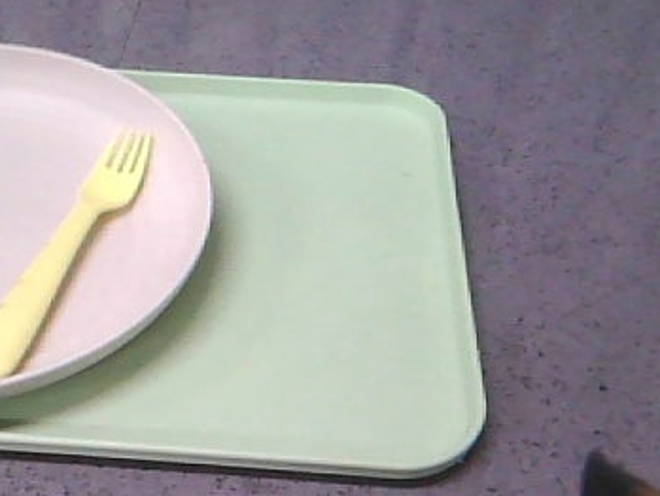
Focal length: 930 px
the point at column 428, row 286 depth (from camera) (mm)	413
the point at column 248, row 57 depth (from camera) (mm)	567
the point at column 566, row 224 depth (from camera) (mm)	457
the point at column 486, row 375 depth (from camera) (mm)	377
